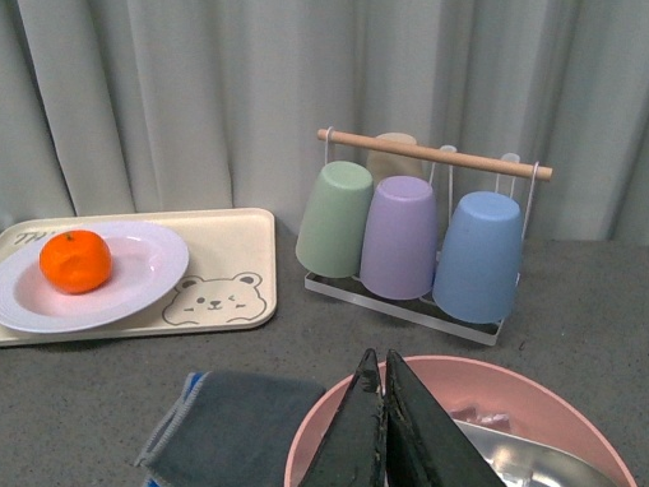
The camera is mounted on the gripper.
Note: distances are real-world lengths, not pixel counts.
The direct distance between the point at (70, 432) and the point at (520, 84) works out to 612 mm.
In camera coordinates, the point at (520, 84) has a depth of 621 mm.
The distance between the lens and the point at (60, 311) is 569 mm.
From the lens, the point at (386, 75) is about 645 mm away.
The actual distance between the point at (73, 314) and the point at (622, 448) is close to 556 mm.
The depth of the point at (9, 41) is 613 mm.
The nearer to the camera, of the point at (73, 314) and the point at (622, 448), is the point at (622, 448).
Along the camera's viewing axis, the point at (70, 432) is 433 mm out.
